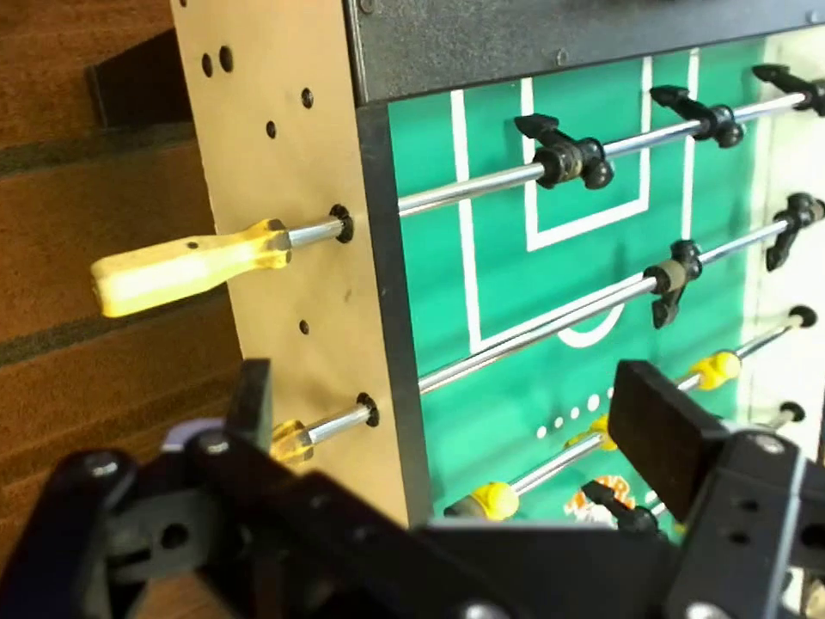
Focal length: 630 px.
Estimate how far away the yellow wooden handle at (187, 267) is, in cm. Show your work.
Actual size ~ 12.4 cm
Edge pixels: (95, 291), (289, 242)
Size in the image = sqrt((289 - 95)**2 + (291 - 242)**2) = 200 px
Distance from the camera = focal length * actual size / size in the image = 630 * 12.4 / 200 = 39.1 cm
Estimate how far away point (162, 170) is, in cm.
122.8
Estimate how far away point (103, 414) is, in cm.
127.7
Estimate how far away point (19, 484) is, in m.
1.221
